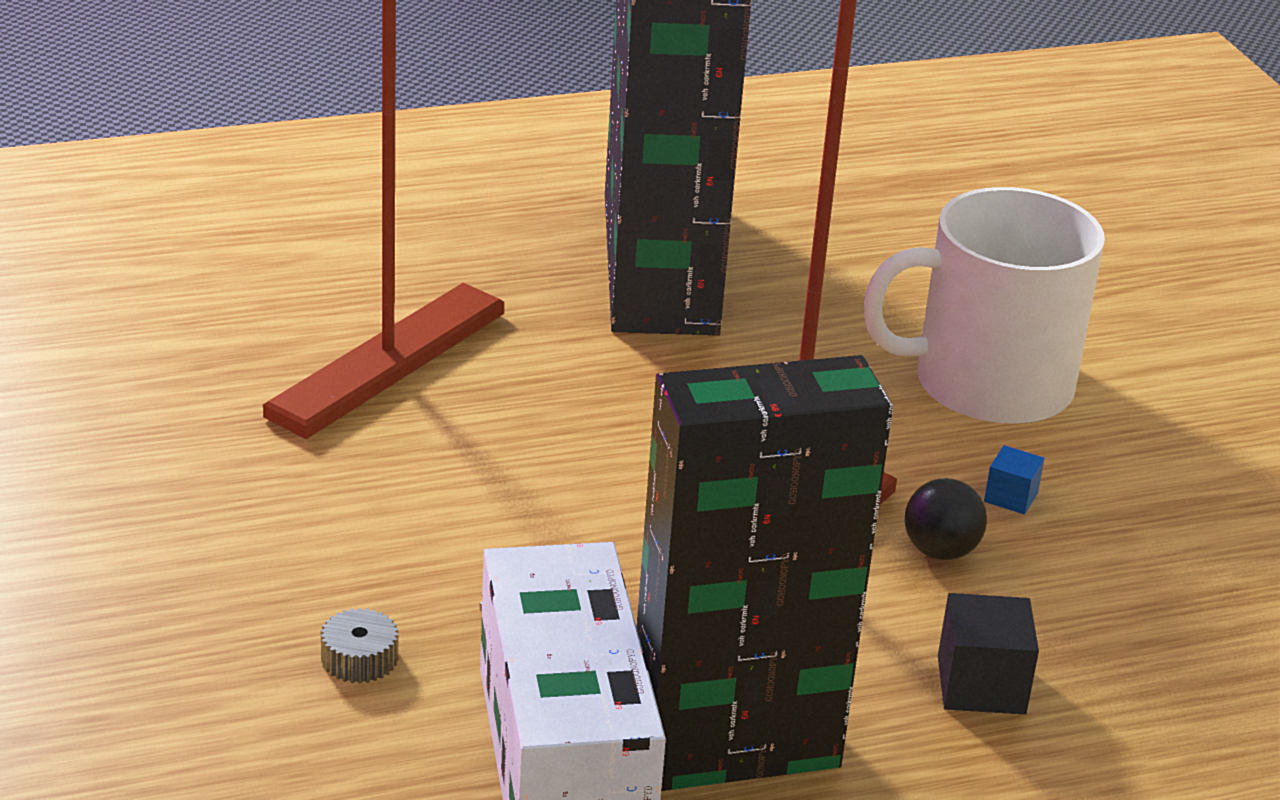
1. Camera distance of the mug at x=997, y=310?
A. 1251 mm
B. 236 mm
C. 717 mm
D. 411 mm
A
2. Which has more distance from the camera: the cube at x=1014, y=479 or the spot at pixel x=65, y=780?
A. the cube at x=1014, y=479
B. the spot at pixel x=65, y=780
A
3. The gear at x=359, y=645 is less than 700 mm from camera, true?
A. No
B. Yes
A
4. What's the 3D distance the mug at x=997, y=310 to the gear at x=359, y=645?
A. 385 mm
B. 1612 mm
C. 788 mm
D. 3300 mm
A
